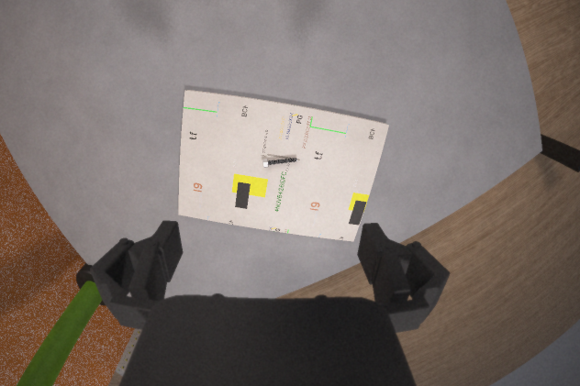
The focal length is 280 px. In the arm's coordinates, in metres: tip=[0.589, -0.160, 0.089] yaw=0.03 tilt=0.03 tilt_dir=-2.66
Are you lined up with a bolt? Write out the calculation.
Bolt: at (277, 161)
Where the gripper would land: (276, 145)
Error right in the image: about 0.002 m
Error up in the image: about -0.017 m
Image right, in the arm's axes = (cos(yaw), sin(yaw)) = (cos(0.03), sin(0.03)) = (1.000, 0.030)
Image up, in the arm's axes = (-sin(yaw), cos(yaw)) = (-0.030, 1.000)
Move = error right * image right + error up * image up = 0.002 * (1.000, 0.030) + (-0.017) * (-0.030, 1.000) = (0.003, -0.017) m
Target = tip + move = (0.589, -0.160) + (0.003, -0.017) = (0.592, -0.177) m
Distance to move = sqrt(0.003^2 + (-0.017)^2) = 0.017 m
Lined up (within 0.02 m)? 0.017 < 0.02, so yes
